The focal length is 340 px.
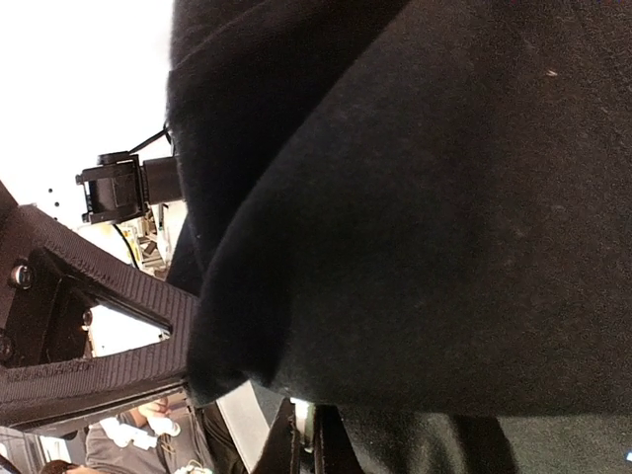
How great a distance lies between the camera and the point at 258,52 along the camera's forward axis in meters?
0.064

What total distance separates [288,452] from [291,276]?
0.130 feet

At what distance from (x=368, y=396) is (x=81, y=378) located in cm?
6.8

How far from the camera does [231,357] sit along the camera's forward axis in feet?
0.229

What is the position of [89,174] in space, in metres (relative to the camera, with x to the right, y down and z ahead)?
(-0.255, -0.074, 0.336)

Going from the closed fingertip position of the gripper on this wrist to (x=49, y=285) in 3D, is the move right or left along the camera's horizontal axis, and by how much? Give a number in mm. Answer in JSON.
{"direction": "left", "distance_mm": 82}

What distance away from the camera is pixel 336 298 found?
2.52 inches

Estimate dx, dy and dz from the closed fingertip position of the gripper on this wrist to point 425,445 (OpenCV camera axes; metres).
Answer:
(0.051, 0.039, 0.029)

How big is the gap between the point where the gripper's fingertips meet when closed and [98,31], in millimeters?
543

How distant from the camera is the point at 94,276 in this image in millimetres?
83

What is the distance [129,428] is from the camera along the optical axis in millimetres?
709

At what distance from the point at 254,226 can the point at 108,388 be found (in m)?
0.055

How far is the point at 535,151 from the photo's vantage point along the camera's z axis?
52mm

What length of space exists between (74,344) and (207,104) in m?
0.090

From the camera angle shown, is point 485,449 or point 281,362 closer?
point 281,362

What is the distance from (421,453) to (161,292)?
0.126 metres

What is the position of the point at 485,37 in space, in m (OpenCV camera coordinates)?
(0.036, -0.041, 0.054)

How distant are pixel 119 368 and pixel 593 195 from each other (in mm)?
111

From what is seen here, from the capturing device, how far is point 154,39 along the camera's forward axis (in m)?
0.424

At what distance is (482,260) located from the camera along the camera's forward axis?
0.055 m

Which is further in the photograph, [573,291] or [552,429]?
[552,429]

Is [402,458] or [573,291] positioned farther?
[402,458]

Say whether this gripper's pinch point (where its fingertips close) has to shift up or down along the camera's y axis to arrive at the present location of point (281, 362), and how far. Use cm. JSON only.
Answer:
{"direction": "up", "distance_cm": 2.5}

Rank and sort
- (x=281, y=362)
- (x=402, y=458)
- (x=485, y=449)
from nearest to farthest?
(x=281, y=362) → (x=485, y=449) → (x=402, y=458)

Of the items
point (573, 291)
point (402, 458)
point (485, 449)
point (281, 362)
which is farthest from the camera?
point (402, 458)

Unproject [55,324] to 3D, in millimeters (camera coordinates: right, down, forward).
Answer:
(-82, 28, 87)

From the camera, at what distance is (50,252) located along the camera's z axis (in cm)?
8.1
